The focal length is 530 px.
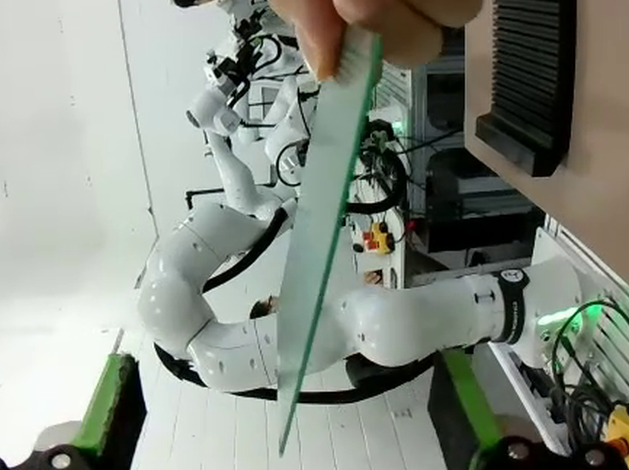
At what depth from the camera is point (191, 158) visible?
5.27 m

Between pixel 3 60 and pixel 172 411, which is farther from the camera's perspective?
pixel 3 60

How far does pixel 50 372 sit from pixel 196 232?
135.47 inches

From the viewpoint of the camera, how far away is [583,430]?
2.544 feet

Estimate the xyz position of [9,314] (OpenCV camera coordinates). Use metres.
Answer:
(-2.793, 0.758, 4.208)

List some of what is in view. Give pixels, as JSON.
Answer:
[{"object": "PCB", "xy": [323, 263]}]

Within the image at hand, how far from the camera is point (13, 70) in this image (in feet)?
14.55

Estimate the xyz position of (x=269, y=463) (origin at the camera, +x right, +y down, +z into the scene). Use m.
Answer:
(-0.247, 1.358, 2.890)

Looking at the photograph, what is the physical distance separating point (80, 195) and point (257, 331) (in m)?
5.02

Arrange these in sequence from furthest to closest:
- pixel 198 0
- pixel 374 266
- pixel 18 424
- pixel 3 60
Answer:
pixel 3 60 → pixel 18 424 → pixel 198 0 → pixel 374 266

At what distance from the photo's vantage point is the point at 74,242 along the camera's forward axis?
5408 millimetres

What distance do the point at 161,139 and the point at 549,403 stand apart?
15.912ft

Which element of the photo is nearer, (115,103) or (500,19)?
(500,19)

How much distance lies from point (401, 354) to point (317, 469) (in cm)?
242.2

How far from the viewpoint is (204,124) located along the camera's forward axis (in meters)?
1.60

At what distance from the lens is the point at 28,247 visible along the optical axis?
17.257 ft

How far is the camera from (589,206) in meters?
0.54

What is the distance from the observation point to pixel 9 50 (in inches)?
170.65
